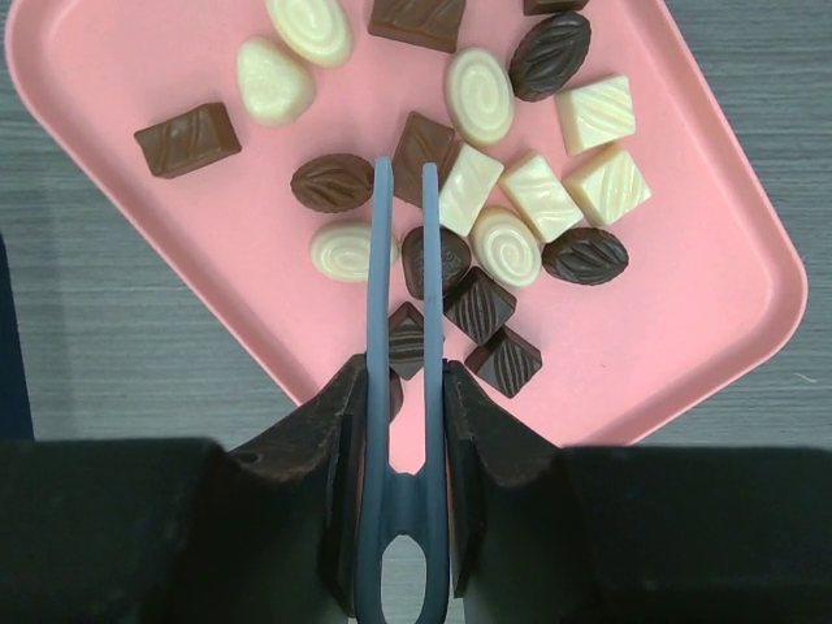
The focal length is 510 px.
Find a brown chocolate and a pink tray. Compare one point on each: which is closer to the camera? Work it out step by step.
Brown chocolate: pixel (195, 139), depth ≈ 19.8 cm
Pink tray: pixel (709, 299), depth ≈ 23.6 cm
Comparison: 19.8 < 23.6
Answer: brown chocolate
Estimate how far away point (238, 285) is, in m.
0.229
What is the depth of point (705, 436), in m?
0.259
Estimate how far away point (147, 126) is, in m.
0.210
